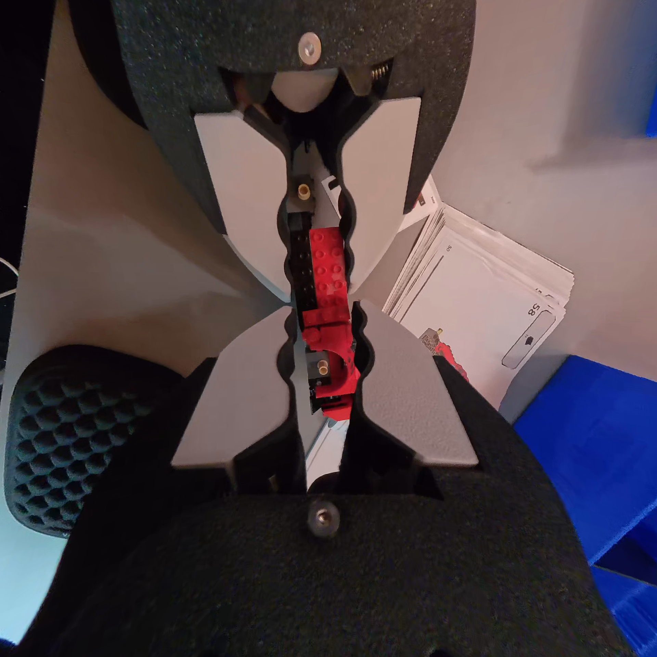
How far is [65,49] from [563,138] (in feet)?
0.978

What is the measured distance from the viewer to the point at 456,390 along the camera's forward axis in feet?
0.265

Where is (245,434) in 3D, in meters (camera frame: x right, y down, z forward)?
(-0.021, 0.026, 0.069)

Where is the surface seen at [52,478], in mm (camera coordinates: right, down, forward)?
(-213, 116, 212)

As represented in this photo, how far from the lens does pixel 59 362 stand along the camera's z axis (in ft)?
0.618

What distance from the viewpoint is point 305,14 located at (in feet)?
0.219

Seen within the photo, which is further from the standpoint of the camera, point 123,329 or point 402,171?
point 123,329

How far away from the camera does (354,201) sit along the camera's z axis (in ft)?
0.361

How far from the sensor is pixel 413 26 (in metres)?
0.071

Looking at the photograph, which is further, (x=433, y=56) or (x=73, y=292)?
(x=73, y=292)

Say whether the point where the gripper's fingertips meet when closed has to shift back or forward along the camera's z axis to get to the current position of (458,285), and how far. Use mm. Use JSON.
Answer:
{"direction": "forward", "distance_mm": 65}

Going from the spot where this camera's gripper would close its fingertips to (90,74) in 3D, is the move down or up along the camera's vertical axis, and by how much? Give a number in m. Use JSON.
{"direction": "up", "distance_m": 0.130}

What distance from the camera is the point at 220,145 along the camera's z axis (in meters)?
0.089

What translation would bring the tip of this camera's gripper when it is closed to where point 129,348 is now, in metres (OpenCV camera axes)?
(-0.146, 0.024, 0.061)

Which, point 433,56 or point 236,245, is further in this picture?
point 236,245

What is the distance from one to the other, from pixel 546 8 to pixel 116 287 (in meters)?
0.314

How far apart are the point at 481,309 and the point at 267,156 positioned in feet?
0.632

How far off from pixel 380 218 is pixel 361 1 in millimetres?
62

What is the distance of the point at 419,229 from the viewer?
7.65 inches

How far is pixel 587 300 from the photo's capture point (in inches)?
8.78

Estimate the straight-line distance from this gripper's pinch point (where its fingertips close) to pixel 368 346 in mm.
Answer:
51

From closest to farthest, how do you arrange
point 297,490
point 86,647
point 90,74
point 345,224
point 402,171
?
point 86,647 < point 402,171 < point 345,224 < point 90,74 < point 297,490

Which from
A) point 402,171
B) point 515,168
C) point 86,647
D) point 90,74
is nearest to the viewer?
point 86,647

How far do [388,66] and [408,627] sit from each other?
128 millimetres

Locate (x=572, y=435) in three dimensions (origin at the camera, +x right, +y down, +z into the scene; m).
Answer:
(0.185, 0.081, 0.208)

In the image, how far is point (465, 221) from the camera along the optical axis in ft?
0.638

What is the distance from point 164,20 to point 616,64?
256mm
